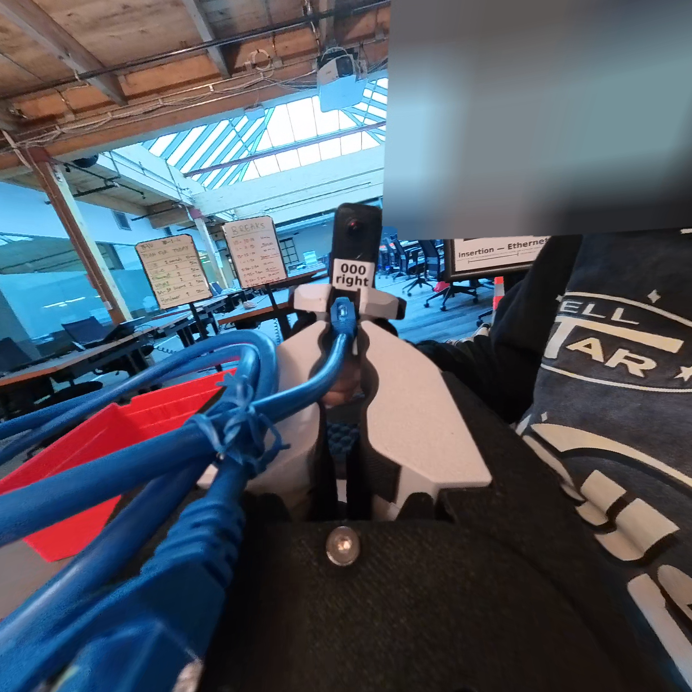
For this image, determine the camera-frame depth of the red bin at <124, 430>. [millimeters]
I'd say 464mm.

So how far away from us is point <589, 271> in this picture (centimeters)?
Somewhere near 23.3cm.

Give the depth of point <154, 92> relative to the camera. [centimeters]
345.2cm or so.

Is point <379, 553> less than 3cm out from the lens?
No

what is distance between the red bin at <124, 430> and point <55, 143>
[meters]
Straight line: 5.022m.

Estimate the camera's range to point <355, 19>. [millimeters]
The camera is 3224mm from point <355, 19>.

